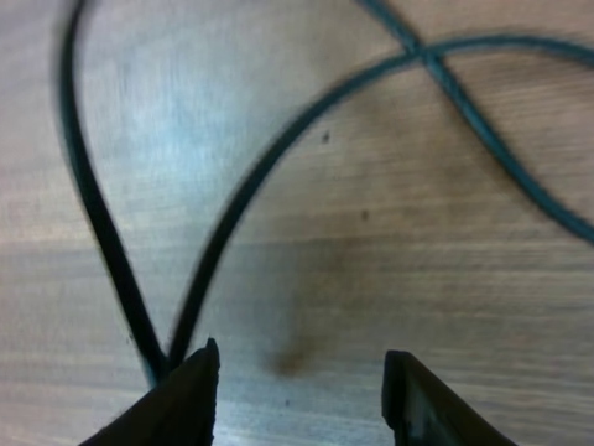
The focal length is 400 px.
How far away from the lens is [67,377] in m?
0.25

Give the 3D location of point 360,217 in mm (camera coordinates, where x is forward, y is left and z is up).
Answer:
(170, -27, 2)

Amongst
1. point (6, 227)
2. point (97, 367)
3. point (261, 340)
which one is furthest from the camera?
point (6, 227)

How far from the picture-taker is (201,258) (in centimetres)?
20.4

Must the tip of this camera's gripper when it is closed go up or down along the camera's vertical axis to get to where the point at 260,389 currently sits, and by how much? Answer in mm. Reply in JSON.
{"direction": "down", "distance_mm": 45}

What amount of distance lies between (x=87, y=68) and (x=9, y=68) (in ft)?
0.23

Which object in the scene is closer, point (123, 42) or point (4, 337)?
point (123, 42)

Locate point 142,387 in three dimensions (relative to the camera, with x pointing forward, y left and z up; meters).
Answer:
(0.222, 0.085, -0.090)

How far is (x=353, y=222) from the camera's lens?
17.1 cm

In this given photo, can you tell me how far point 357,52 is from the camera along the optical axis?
0.553ft

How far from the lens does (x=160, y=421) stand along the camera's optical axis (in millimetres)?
62

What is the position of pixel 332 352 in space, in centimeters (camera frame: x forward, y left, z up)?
(17.7, -1.6, -5.7)

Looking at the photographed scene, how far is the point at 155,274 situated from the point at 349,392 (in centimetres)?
11.7

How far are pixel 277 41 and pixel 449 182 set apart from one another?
10.0 centimetres

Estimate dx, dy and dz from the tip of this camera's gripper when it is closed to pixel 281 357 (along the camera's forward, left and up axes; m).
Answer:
(0.092, 0.009, -0.028)

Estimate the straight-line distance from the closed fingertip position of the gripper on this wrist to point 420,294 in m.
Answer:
0.08

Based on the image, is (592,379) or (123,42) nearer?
(592,379)

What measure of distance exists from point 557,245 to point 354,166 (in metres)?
0.08

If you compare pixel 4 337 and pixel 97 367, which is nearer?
pixel 97 367

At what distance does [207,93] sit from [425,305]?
0.14 metres

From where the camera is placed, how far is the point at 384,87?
0.539 feet

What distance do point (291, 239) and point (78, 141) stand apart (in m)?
0.15

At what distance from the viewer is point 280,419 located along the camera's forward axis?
18.8 centimetres

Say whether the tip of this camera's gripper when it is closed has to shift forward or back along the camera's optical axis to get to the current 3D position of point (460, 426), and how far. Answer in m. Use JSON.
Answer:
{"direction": "back", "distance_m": 0.035}

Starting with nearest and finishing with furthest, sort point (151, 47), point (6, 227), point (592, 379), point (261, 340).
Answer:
point (592, 379)
point (261, 340)
point (151, 47)
point (6, 227)

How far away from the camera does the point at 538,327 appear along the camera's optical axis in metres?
0.14

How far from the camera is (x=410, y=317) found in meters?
0.16
